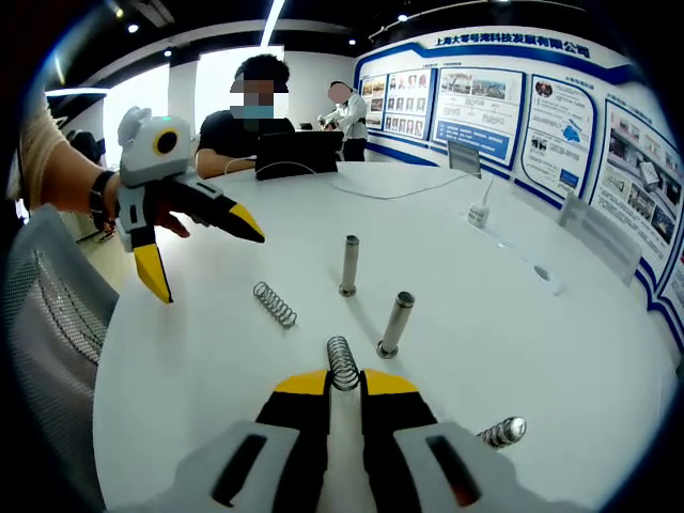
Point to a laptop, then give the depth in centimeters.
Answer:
[300,150], 51.5 centimeters

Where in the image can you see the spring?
(342, 364)

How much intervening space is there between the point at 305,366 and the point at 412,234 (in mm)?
247

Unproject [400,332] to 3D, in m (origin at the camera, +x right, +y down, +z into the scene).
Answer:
(0.036, 0.046, 0.145)

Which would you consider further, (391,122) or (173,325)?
(391,122)

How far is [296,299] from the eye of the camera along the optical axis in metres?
0.202

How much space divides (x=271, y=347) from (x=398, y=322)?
96 millimetres

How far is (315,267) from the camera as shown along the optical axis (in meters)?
0.242

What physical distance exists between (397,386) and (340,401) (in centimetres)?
6.6

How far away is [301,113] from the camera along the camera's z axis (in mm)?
3404

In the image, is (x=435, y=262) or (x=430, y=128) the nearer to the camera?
(x=435, y=262)

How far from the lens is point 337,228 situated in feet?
1.053

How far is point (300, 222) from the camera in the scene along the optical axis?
0.326 m

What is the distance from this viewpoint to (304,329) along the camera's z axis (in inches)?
6.92

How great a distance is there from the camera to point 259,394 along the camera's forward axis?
0.411 ft

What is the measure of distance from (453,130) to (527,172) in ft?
3.351

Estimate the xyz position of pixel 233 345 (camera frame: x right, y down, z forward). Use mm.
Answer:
(-89, 64, 153)

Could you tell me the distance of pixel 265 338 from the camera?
164mm

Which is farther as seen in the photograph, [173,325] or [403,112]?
[403,112]
